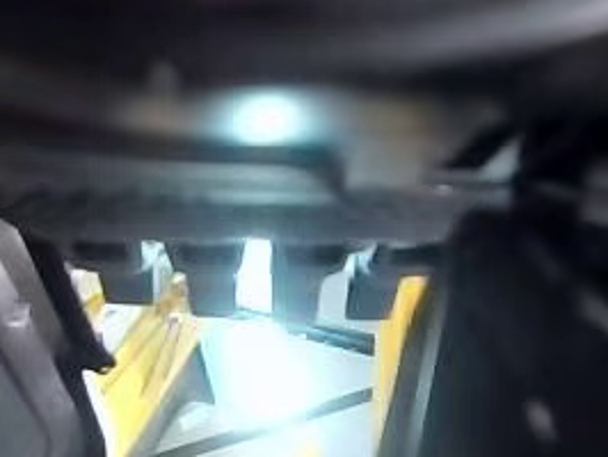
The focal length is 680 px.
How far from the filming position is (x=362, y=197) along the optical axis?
63 mm

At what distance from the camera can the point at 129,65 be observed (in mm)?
48

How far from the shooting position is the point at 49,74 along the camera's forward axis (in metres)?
0.048

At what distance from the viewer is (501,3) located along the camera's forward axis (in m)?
0.046

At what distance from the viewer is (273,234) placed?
3.12 inches

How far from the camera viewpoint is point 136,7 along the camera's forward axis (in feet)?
0.153

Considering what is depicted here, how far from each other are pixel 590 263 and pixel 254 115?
2.5cm

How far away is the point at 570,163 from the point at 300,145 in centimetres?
2.0

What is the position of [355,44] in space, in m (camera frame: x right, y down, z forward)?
(0.003, -0.012, 0.048)

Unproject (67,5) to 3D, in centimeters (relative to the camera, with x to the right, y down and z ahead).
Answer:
(-1.5, -1.4, 4.6)

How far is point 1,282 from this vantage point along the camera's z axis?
36.7 cm

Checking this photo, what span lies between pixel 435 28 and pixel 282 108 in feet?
0.037

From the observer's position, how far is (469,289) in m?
0.048

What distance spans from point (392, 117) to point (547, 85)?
0.41 inches

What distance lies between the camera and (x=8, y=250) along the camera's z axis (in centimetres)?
36.9

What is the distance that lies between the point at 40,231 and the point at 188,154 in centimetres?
3.3

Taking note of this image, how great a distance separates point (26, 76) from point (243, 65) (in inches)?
0.58

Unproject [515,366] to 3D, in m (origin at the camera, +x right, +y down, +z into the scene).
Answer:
(0.014, 0.009, 0.044)
